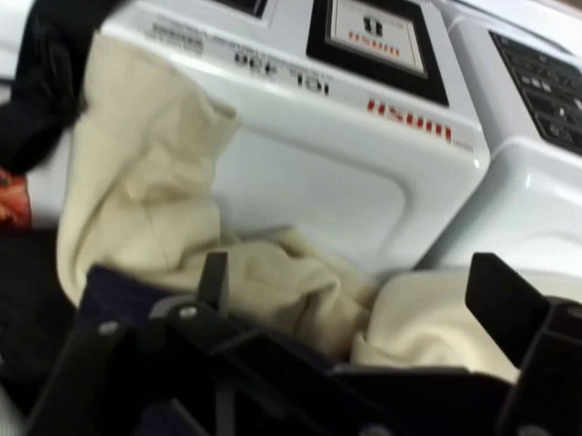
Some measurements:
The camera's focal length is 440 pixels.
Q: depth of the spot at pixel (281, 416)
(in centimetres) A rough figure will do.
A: 8 centimetres.
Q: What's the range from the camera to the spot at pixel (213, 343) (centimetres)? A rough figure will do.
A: 10 centimetres.
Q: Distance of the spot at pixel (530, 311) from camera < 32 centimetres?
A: Yes.
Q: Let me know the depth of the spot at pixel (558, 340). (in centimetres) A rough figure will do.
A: 10 centimetres.
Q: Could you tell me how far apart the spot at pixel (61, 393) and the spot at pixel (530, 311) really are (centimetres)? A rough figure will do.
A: 12 centimetres.
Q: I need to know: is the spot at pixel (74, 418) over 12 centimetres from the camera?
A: No.
